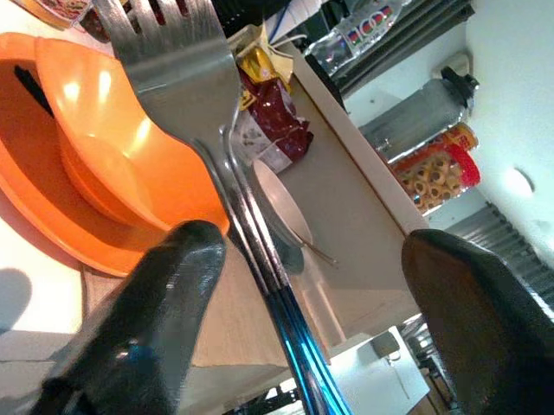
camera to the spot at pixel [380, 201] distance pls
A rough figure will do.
0.60 meters.

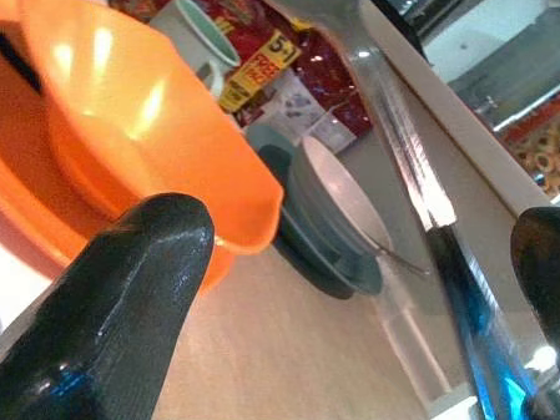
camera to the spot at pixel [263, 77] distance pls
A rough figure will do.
0.58 meters.

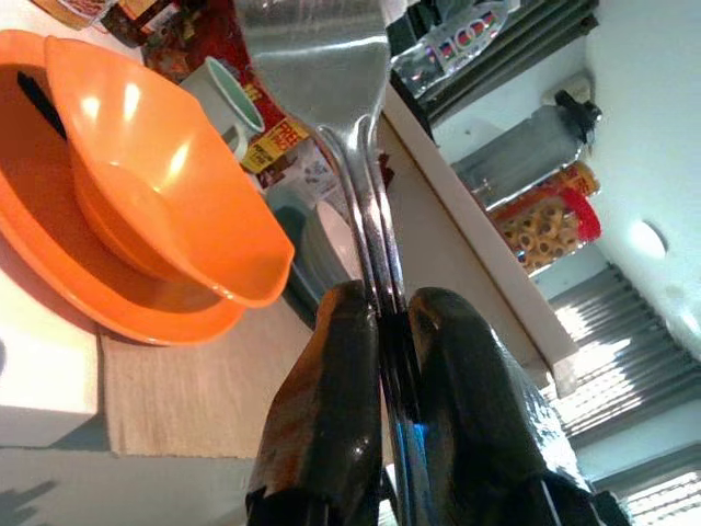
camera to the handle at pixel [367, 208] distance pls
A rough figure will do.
0.10 meters.

